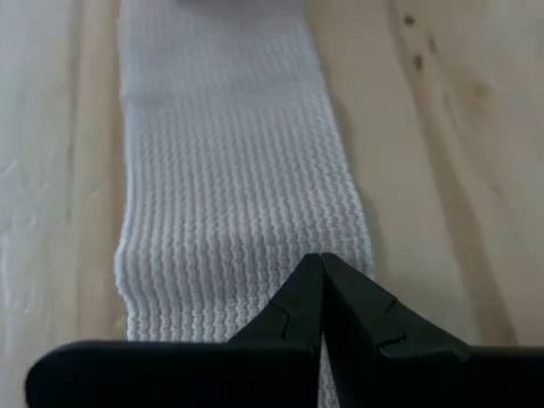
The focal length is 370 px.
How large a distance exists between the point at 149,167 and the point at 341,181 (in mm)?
64

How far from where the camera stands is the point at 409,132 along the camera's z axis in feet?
0.388

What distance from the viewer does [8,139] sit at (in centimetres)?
13.5

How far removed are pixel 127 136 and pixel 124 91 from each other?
0.77 inches

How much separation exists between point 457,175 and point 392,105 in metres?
0.031

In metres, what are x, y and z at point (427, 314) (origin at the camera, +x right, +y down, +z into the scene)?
(0.043, 0.030, 0.099)

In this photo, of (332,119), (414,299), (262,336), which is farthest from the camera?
(332,119)

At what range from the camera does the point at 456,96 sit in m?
0.121

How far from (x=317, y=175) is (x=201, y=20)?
8.0cm

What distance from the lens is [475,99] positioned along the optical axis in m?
0.119

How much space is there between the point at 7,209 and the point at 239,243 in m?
0.082

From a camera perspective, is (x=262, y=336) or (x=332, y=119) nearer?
(x=262, y=336)

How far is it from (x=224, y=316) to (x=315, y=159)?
0.055 m

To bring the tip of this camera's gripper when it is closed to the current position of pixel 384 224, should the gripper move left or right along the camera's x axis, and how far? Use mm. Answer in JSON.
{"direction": "right", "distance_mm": 20}

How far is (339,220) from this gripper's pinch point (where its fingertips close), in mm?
16

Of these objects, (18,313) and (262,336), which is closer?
(262,336)

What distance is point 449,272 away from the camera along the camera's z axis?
10.2 centimetres

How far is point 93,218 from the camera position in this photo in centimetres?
11.9

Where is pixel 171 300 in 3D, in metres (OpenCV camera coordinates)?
(-0.029, 0.028, 0.106)

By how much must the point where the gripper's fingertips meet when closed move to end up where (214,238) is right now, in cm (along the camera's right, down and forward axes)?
(-3.1, -1.0, 0.0)

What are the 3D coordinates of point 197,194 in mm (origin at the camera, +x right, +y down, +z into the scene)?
(-23, -3, 117)

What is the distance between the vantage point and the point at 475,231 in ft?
0.344

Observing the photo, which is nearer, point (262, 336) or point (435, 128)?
point (262, 336)

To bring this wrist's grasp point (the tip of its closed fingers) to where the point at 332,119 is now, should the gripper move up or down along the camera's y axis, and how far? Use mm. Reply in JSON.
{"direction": "up", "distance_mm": 48}

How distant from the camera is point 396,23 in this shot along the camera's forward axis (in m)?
0.134

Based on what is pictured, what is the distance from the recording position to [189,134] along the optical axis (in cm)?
12.7

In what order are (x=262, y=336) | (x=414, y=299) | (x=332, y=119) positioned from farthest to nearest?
(x=332, y=119)
(x=414, y=299)
(x=262, y=336)
